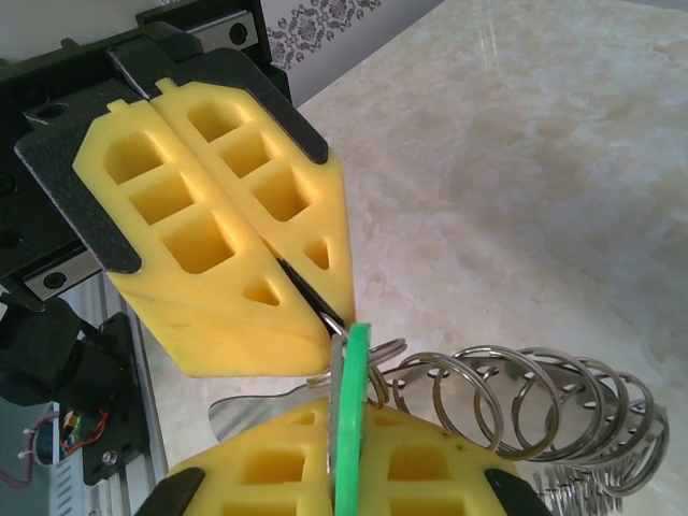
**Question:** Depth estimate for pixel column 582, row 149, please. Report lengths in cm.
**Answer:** I'd estimate 40.4 centimeters.

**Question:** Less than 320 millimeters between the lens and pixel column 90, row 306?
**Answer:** no

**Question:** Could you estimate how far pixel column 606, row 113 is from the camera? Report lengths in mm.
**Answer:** Roughly 417 millimeters.

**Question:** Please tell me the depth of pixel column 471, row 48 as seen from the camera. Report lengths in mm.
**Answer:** Depth: 569 millimeters.

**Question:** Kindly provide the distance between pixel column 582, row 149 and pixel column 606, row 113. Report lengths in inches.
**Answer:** Roughly 2.1 inches in a straight line.

